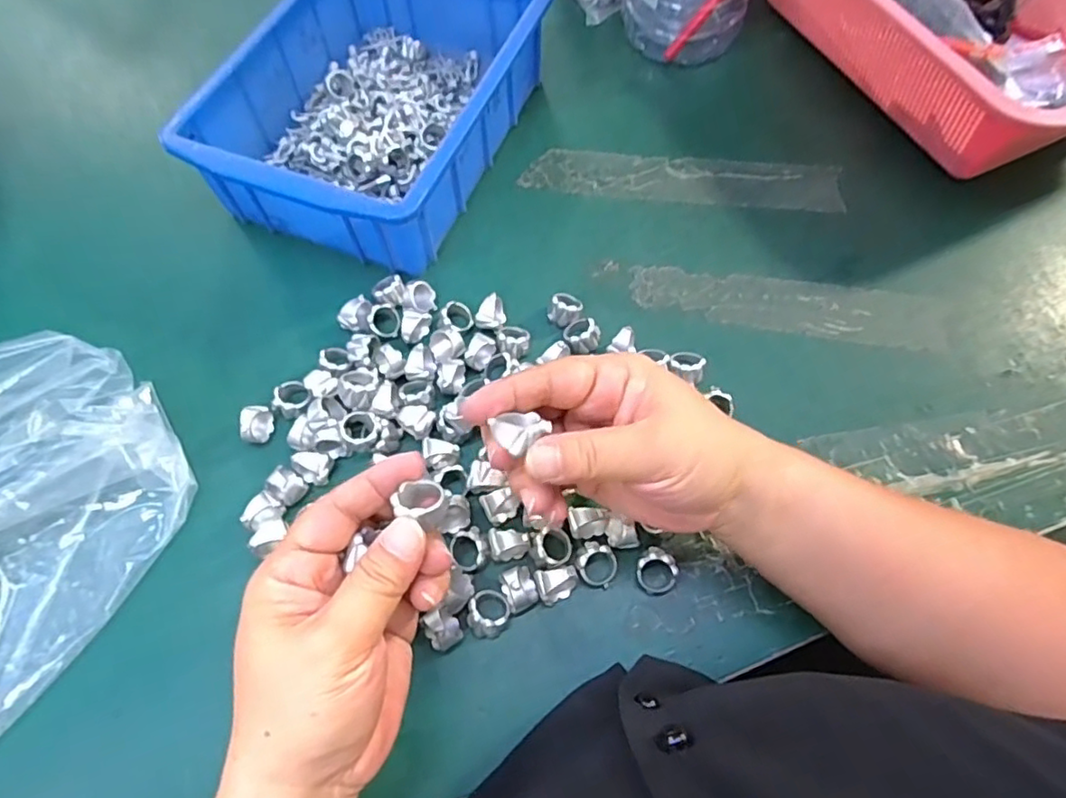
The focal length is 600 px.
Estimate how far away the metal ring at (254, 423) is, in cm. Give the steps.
Endpoints: (256, 405), (256, 444)
Real span: about 2.3 cm
Span in the image = 444 - 405 = 39 px
Distance = focal length * real span / span in the image = 600 * 2.3 / 39 = 35.4 cm
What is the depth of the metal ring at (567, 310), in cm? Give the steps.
Endpoints: (547, 310), (583, 310)
Real span: about 2.3 cm
Span in the image = 583 - 547 = 36 px
Distance = focal length * real span / span in the image = 600 * 2.3 / 36 = 38.3 cm
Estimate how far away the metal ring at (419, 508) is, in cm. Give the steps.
Endpoints: (391, 495), (443, 521)
Real span: about 2.3 cm
Span in the image = sqrt((443 - 391)^2 + (521 - 495)^2) = 58 px
Distance = focal length * real span / span in the image = 600 * 2.3 / 58 = 23.8 cm
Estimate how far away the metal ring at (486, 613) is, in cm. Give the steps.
Endpoints: (489, 589), (489, 638)
Real span: about 2.5 cm
Span in the image = 638 - 589 = 49 px
Distance = focal length * real span / span in the image = 600 * 2.5 / 49 = 30.6 cm
